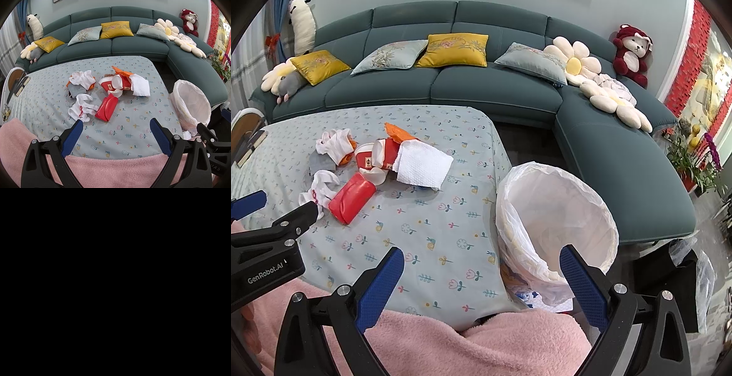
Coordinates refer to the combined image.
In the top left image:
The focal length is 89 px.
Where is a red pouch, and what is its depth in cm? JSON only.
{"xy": [105, 109], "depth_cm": 28.4}
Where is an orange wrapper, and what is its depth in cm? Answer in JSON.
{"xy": [122, 71], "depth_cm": 34.9}
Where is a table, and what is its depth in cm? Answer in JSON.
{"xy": [122, 134], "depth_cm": 25.9}
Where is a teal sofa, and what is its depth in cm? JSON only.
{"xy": [112, 45], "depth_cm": 87.0}
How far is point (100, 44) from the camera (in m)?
0.875
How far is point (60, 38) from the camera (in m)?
1.106
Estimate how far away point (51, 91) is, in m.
0.396
